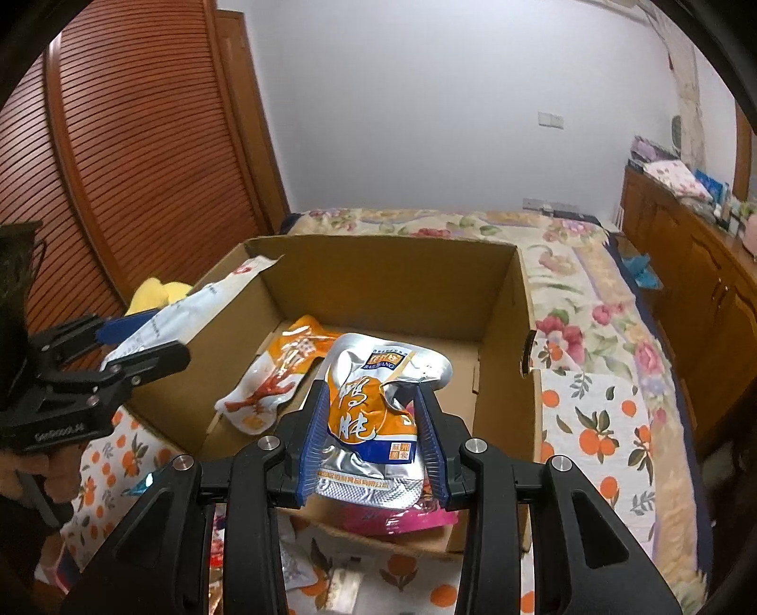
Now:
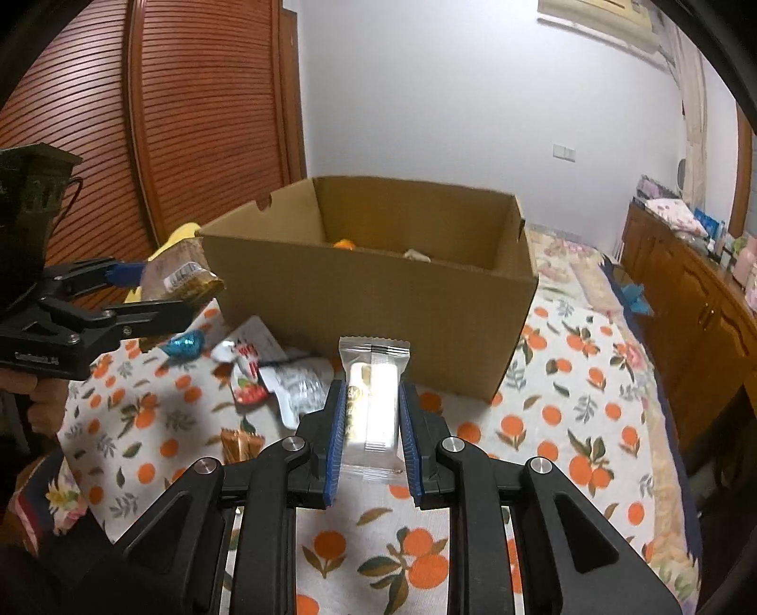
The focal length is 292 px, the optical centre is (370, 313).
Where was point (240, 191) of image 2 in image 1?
[205, 221]
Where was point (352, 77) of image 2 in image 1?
[313, 69]
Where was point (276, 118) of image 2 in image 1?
[232, 132]
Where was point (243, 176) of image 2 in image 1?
[206, 204]
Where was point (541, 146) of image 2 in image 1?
[526, 116]
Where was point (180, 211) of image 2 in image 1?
[141, 262]
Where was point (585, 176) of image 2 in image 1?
[575, 143]
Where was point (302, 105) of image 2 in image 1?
[265, 106]
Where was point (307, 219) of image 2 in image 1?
[253, 297]
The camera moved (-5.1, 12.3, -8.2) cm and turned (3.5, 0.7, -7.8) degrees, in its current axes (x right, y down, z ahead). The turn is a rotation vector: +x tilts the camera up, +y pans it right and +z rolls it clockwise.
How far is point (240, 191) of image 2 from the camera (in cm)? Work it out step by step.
Same point in image 1: (205, 221)
Lens distortion: too large to triangulate
Estimated depth ≈ 99.0 cm
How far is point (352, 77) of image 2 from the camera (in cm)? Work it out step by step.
Same point in image 1: (313, 69)
Lens distortion: too large to triangulate
Estimated depth ≈ 159.2 cm
